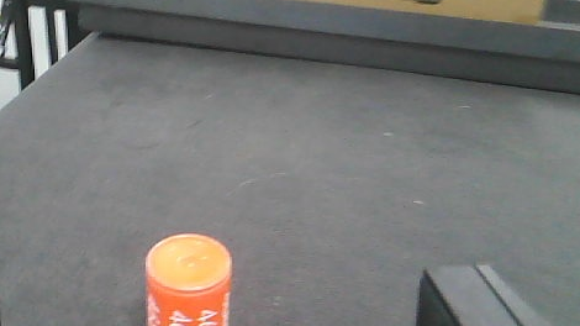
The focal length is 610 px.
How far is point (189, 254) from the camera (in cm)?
33.3
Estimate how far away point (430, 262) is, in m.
0.460
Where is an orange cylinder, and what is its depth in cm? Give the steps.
Position in the image: (189, 266)
Opposite edges: (147, 314), (227, 314)
Apparent size = 227 − 147 = 80 px
True size ≈ 4.3 cm
Distance from the camera = focal length × true size / apparent size = 610 × 4.3 / 80 = 32.8 cm
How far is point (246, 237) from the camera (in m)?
0.473
